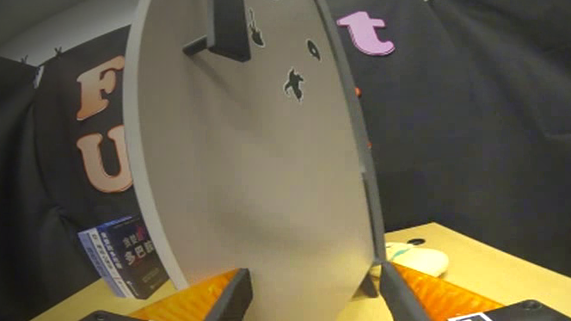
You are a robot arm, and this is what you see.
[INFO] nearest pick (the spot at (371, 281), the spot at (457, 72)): the spot at (371, 281)
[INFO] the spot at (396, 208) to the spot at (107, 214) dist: 1217 mm
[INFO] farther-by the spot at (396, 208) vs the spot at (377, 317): 656 mm
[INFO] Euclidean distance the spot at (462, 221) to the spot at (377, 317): 866 mm
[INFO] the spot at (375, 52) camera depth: 1060 mm
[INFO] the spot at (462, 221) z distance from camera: 1040 mm
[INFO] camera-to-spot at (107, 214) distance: 1007 mm
